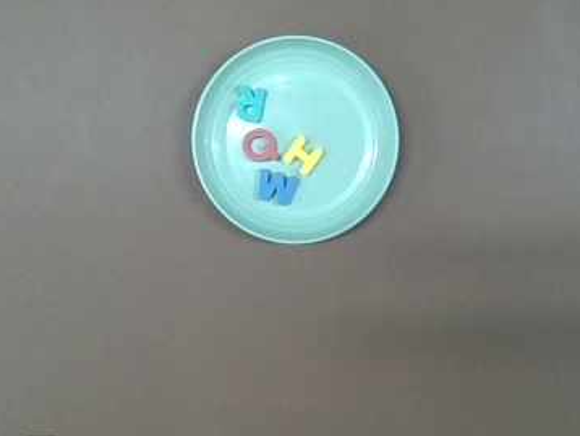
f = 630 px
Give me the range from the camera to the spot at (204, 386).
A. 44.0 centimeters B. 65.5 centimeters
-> B. 65.5 centimeters
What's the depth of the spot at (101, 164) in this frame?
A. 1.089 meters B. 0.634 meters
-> B. 0.634 meters
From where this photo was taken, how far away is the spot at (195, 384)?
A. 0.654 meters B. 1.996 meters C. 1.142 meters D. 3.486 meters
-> A. 0.654 meters
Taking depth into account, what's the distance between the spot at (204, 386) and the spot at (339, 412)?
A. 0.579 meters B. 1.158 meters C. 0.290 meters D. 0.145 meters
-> D. 0.145 meters
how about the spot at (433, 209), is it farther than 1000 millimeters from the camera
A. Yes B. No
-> B. No
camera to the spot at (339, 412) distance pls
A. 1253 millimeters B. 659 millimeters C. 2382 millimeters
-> B. 659 millimeters
